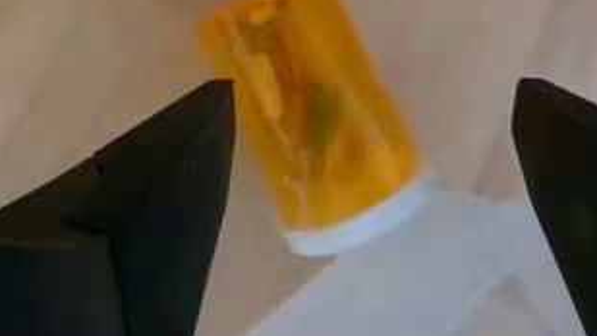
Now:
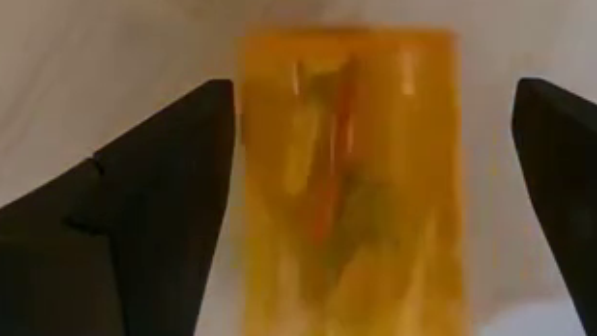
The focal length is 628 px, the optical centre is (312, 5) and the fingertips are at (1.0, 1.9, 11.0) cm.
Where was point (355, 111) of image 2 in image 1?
[289, 42]
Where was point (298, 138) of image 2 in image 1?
[262, 79]
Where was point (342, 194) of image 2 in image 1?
[306, 104]
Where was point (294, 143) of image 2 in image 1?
[261, 83]
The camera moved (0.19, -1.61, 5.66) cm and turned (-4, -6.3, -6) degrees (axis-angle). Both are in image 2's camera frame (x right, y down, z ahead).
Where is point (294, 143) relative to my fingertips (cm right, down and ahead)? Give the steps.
Same point in image 1: (261, 83)
Lens distortion: small
Without the rotation = (261, 83) rotated by (4, 6.3, 6) degrees = (325, 37)
Parallax in y = 37 - 143 = -106 px
Pixels from centre = 37 - 5 = 32 px
Depth = (focal length * move down - pixels from centre * move ahead) / parallax = (628 * (-1.61) - 32 * 5.66) / (-106) = (-1011.08 - 181.12) / (-106) = -1192.2 / (-106) = 11.2 cm
Right of the camera = (x - centre x) * depth / focal length = (294 - 312) * 11.2 / 628 = -0.3 cm
Down from the camera = (y - centre y) * depth / focal length = (143 - 5) * 11.2 / 628 = 2.5 cm
From the fingertips = (right, down, depth) - fingertips = (-0.3, 2.5, 11.2) - (1.0, 1.9, 11.0) = (-1.3, 0.6, 0.2) cm
Would closing now pinch that exact spot? yes
